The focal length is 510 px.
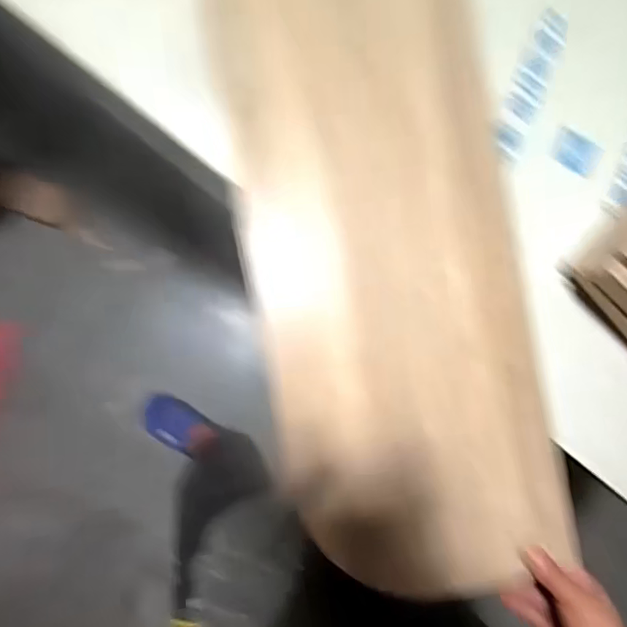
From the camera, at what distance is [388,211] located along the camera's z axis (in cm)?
44.7

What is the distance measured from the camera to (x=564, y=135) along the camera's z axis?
46.5 centimetres

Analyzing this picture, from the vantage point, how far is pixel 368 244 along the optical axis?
44.6 cm

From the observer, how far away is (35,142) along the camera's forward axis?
1058 millimetres

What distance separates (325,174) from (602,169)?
0.832 ft

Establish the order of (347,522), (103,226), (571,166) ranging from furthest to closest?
1. (103,226)
2. (571,166)
3. (347,522)

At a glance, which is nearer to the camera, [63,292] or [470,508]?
[470,508]

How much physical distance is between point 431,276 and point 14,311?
1190mm

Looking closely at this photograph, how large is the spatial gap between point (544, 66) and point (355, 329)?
29.8 centimetres

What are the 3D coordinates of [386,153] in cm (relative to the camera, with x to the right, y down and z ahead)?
(6.5, -13.7, 44.8)

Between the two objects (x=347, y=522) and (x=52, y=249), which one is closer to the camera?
(x=347, y=522)

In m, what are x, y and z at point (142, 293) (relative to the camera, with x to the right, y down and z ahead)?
(-0.408, -0.043, 1.249)

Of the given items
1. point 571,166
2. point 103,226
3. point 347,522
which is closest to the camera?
point 347,522

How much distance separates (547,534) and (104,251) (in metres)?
1.09

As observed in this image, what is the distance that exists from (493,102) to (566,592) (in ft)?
1.42

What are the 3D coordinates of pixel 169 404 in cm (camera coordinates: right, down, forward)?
(-32.9, 21.4, 117.3)

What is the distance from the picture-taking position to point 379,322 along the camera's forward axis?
1.438 ft

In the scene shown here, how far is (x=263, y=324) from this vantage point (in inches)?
16.98

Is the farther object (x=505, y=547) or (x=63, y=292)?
(x=63, y=292)

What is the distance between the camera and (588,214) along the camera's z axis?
17.83 inches

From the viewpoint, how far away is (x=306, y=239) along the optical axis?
1.454ft

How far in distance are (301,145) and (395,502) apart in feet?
1.04

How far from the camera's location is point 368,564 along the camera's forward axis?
1.344ft
